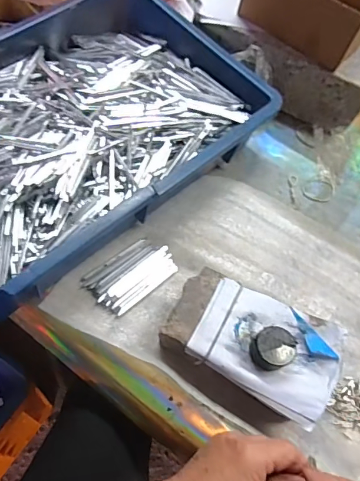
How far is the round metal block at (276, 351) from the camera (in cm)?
40.3
